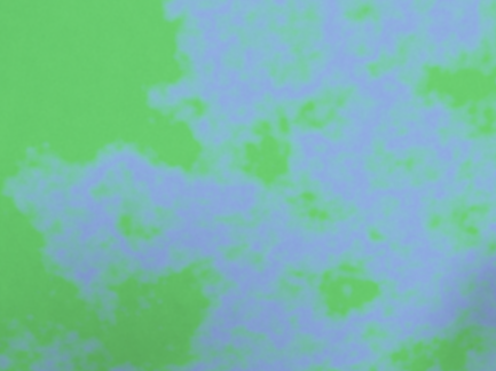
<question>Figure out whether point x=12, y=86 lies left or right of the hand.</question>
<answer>left</answer>
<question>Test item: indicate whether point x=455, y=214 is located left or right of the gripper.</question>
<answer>right</answer>
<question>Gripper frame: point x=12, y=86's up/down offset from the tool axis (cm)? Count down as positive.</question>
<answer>-1.6</answer>
